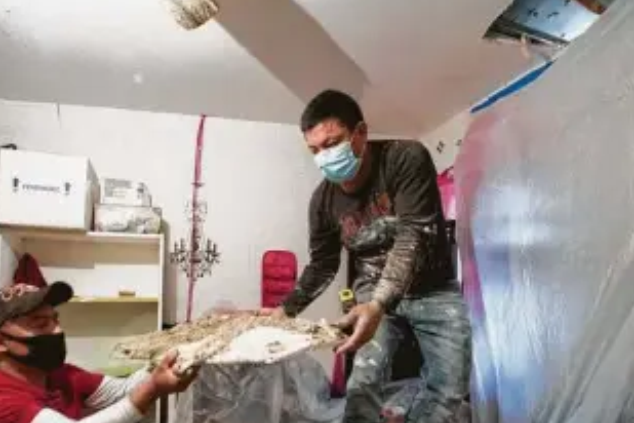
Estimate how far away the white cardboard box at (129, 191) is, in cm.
227.7
